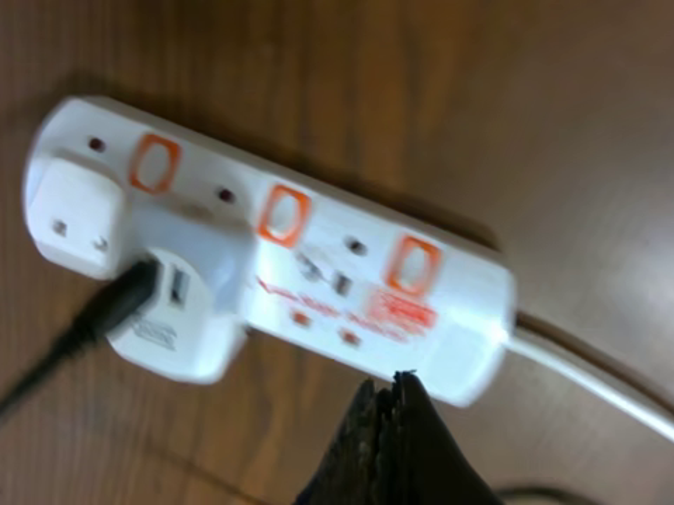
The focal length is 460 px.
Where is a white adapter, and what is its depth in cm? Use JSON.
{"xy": [299, 264], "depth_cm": 17.8}
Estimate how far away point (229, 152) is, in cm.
18.0
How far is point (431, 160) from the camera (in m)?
0.182
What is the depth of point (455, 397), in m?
0.196
